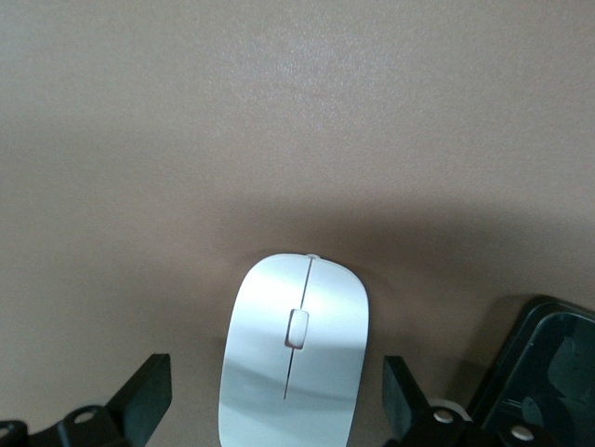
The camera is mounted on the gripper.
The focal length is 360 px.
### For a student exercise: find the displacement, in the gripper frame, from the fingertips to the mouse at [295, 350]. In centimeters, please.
Right by 0.8 centimetres; up by 1.2 centimetres; back by 1.4 centimetres.

